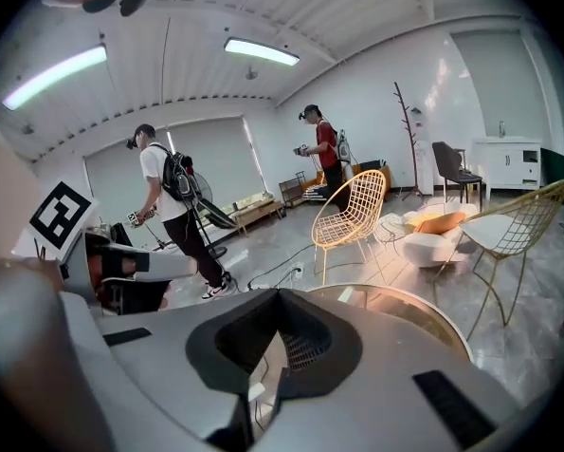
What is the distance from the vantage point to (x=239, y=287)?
1356 mm

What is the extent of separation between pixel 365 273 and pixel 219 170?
3.158 metres

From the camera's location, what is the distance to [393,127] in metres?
1.809

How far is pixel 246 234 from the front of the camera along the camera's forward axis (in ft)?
9.045

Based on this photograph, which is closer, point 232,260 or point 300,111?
point 232,260

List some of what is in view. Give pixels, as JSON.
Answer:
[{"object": "table", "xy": [404, 313]}]

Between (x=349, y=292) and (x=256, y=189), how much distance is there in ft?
10.858

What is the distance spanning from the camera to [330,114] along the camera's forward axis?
8.207 ft

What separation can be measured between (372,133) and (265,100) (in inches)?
111.59

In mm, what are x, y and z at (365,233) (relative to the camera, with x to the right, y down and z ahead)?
(436, 41, 693)

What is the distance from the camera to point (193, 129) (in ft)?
7.781

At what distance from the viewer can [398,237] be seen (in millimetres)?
803

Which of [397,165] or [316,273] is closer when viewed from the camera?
[316,273]

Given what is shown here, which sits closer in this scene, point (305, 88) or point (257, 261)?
point (257, 261)

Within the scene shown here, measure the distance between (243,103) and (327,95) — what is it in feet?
6.485

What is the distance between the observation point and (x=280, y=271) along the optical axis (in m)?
1.424

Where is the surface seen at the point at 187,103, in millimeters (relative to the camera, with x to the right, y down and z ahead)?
(-1910, -2459, 1969)

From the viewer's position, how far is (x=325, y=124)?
1.507 meters
